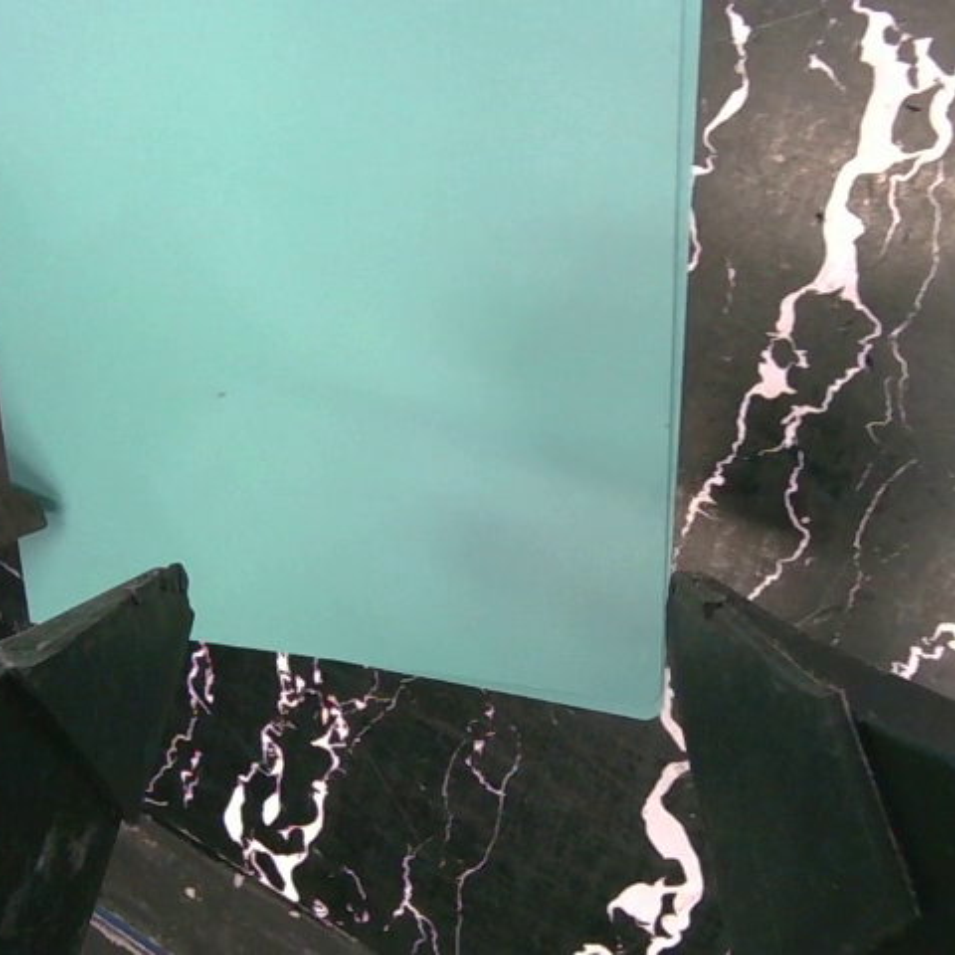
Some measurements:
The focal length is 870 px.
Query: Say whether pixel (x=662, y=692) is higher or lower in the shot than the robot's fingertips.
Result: Lower
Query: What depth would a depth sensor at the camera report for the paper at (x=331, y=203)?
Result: Approx. 0.257 m
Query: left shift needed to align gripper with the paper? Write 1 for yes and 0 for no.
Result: 1
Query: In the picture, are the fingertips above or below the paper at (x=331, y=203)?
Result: Below
